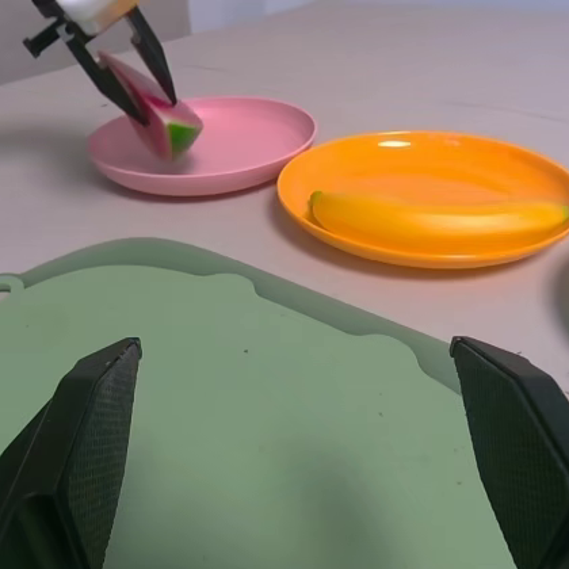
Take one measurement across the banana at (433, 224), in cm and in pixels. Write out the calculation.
True span ≈ 14.0 cm
Endpoints: (315, 219), (556, 230)
Span in pixels = √((556 - 315)² + (230 - 219)²) = 241 px
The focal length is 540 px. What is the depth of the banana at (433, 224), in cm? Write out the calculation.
Depth = focal length × true span / span in pixels = 540 × 14.0 / 241 = 31.4 cm
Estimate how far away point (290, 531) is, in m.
0.19
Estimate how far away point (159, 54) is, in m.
0.39
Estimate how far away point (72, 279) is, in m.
0.33
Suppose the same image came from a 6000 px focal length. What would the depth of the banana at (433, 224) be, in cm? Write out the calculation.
Depth = focal length × true span / span in pixels = 6000 × 14.0 / 241 = 348.5 cm
